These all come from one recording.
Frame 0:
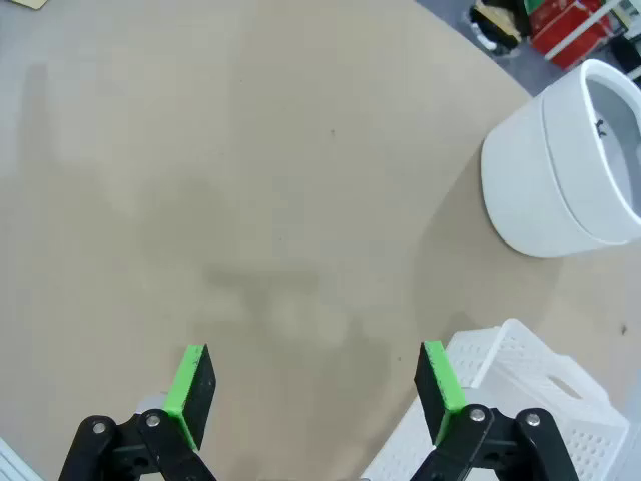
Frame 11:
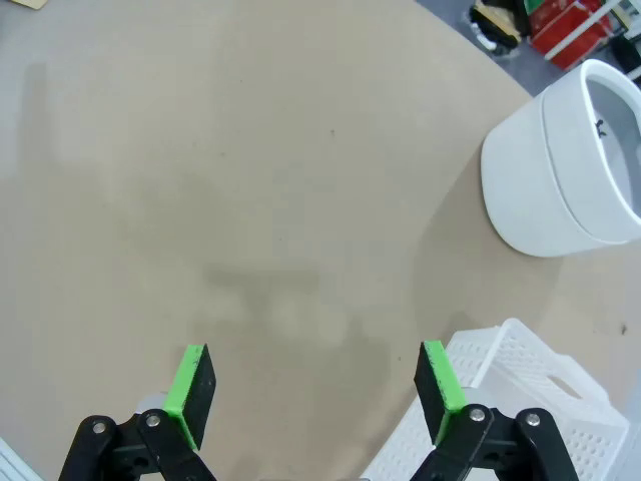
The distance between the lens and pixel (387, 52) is 305 millimetres.
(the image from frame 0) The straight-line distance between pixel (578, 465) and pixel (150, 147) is 468 millimetres.
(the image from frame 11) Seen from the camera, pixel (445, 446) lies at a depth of 78 millimetres.
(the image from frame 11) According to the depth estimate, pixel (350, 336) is 262 millimetres from the camera.
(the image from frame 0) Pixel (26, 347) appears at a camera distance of 213 millimetres.
